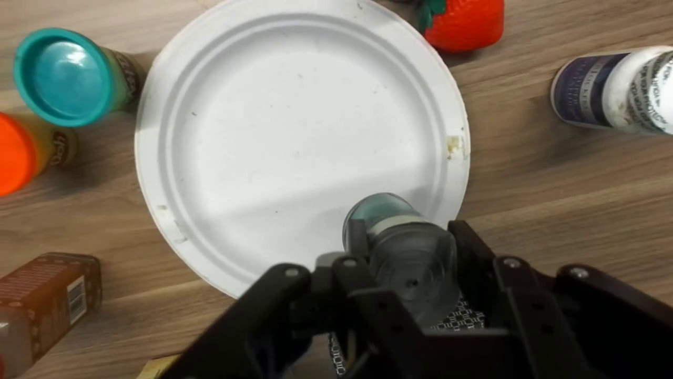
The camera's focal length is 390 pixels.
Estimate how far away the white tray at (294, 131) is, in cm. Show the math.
Actual span ≈ 21.4 cm
Opposite edges: (138, 180), (451, 74)
Apparent span = √((451 − 138)² + (180 − 74)²) = 330 px
Depth = focal length × actual span ÷ apparent span = 390 × 21.4 ÷ 330 = 25.3 cm
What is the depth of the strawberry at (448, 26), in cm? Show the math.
Actual span ≈ 4.8 cm
Opposite edges: (418, 26), (503, 26)
Apparent span = 503 − 418 = 85 px
Depth = focal length × actual span ÷ apparent span = 390 × 4.8 ÷ 85 = 22.0 cm
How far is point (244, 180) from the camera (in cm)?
27.4
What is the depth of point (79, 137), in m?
0.268
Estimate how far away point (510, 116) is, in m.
0.265
